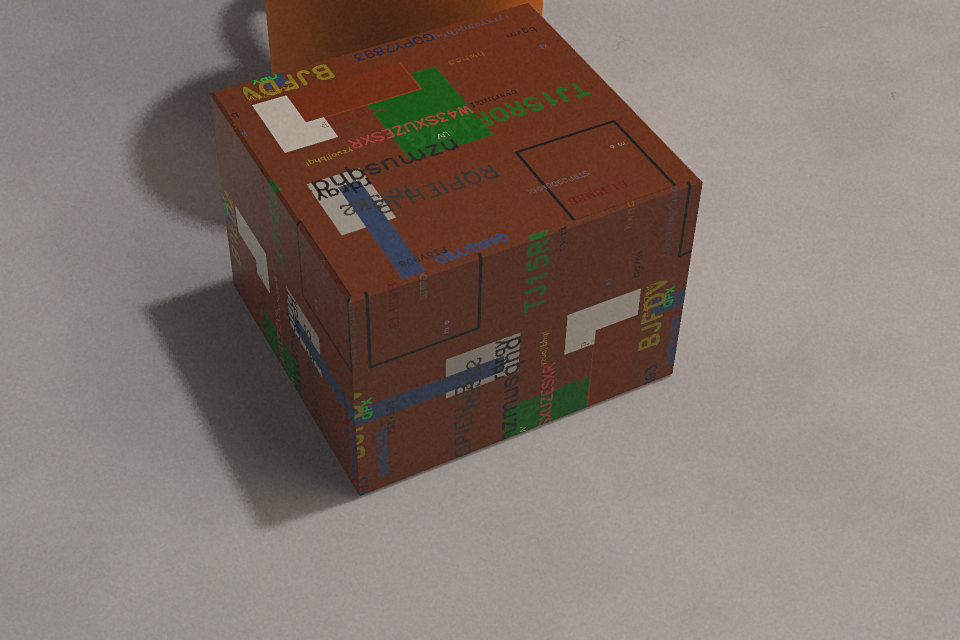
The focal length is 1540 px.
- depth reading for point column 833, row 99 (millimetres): 447
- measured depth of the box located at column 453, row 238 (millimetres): 310
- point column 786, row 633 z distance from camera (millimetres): 317
